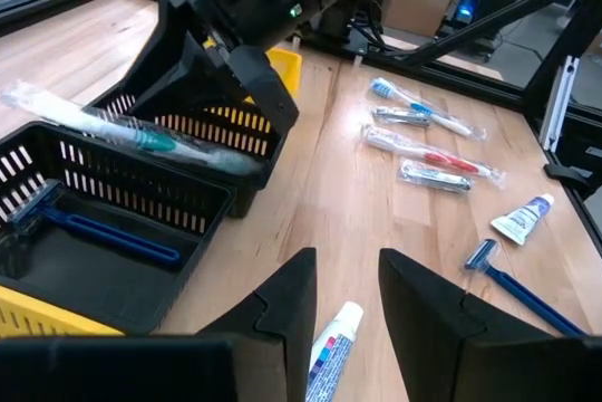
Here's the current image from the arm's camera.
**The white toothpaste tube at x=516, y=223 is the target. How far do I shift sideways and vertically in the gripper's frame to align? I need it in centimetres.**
It's 20.0 centimetres to the right and 9.4 centimetres down in the gripper's frame.

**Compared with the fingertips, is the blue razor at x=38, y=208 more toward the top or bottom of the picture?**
The blue razor at x=38, y=208 is closer to the top edge than the fingertips.

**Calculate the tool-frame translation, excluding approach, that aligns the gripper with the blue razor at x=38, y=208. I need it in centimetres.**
The alignment correction needed for the blue razor at x=38, y=208 in the gripper frame is 21.0 centimetres to the left and 3.4 centimetres down.

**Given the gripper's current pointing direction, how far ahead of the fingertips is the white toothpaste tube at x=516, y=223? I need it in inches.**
10.0 inches.

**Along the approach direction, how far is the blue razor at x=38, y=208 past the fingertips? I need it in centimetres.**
That'd be 14.1 centimetres.

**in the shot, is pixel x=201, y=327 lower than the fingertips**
Yes.

